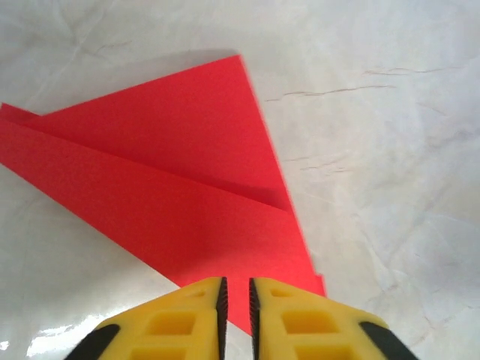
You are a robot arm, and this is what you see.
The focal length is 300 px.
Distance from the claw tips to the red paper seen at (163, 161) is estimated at five centimetres.
